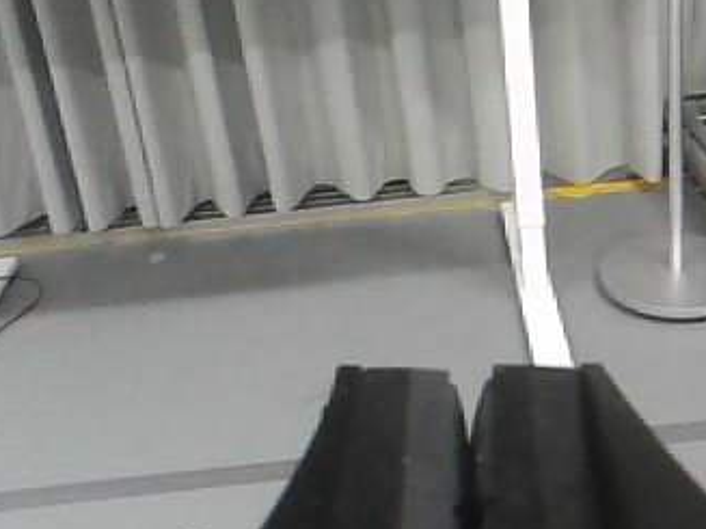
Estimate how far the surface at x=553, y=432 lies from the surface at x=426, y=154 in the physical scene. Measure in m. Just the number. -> 2.134
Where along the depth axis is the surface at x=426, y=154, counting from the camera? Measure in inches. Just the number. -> 87.5
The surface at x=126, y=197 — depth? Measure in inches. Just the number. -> 91.8
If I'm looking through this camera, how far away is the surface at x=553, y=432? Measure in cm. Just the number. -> 10.7
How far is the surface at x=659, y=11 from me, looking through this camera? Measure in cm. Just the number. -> 207.0
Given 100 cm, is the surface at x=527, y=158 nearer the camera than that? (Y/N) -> N.
